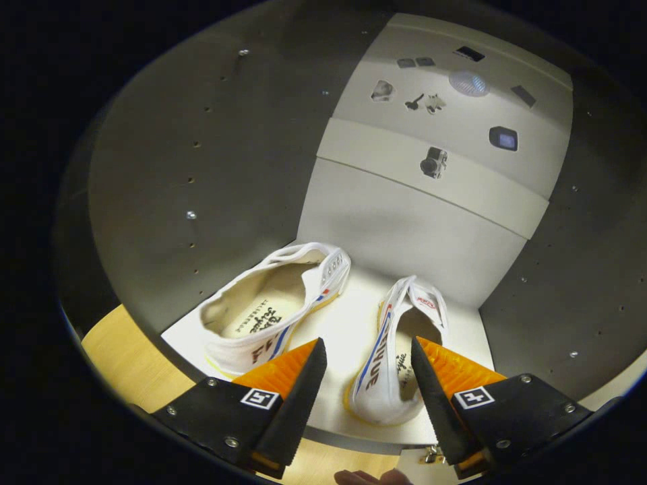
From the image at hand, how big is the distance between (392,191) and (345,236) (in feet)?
0.378

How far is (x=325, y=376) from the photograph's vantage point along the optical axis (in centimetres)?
17.2

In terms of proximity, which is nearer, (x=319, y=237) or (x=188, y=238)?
(x=188, y=238)

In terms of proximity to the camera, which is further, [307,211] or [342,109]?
[307,211]

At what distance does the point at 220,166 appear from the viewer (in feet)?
0.580

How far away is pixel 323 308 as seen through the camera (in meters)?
0.261

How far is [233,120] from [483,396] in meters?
0.262

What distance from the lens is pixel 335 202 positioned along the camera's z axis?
1.145ft

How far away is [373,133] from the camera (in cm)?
28.2

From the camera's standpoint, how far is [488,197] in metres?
0.242

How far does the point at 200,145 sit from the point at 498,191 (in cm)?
35.6

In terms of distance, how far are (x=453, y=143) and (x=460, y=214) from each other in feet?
0.394

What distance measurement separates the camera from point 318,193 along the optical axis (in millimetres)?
356

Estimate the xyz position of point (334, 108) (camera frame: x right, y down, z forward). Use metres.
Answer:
(0.005, -0.239, 0.285)

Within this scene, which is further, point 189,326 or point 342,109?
point 342,109

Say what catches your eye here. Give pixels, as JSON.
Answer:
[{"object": "open shoe cabinet", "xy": [151, 202]}]

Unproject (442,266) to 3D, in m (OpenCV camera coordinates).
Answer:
(0.186, 0.043, 0.310)

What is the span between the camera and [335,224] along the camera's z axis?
1.198 feet
